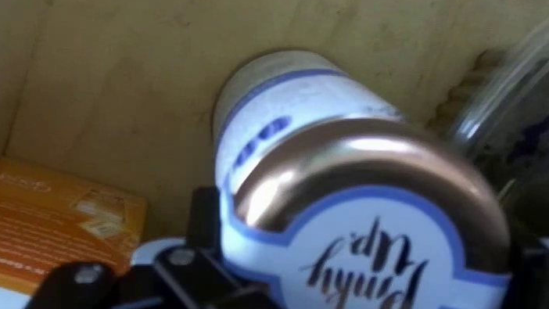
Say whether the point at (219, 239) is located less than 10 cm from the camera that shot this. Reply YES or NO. NO
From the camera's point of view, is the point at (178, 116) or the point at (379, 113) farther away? point at (178, 116)
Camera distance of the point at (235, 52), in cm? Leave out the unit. 25.0
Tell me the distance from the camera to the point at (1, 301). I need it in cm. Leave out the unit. 15.0
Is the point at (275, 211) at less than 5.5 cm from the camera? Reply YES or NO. NO
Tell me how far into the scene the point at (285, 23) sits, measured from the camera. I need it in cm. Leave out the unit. 24.9
